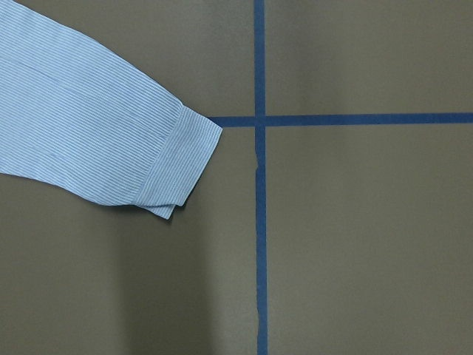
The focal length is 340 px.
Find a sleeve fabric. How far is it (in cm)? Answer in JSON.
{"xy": [91, 127], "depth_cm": 32.9}
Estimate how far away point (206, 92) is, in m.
0.325
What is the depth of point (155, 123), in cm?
32.6
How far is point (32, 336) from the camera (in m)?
0.331
